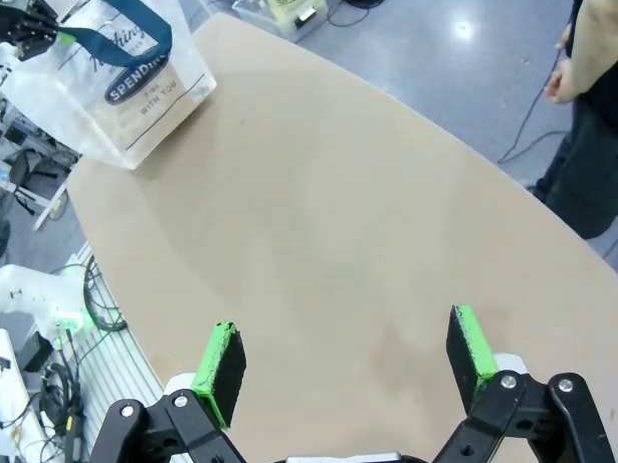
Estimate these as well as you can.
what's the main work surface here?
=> It's a plain tan tabletop with a curved edge.
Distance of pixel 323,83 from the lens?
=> around 622 millimeters
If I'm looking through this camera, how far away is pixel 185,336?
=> around 525 millimeters
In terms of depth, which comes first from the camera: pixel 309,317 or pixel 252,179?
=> pixel 309,317
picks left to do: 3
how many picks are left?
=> There are 3 picks left.
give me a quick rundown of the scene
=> A mostly bare table fills the middle of the view, with a printed white tote at its upper left corner and two black-and-green gripper fingers at the bottom. Someone in dark clothes is standing at the upper right. Cables and white equipment sit off to the left over a grey floor.
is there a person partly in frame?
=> Yes, someone is partly visible at the upper right.
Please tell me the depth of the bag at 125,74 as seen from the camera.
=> around 521 millimeters
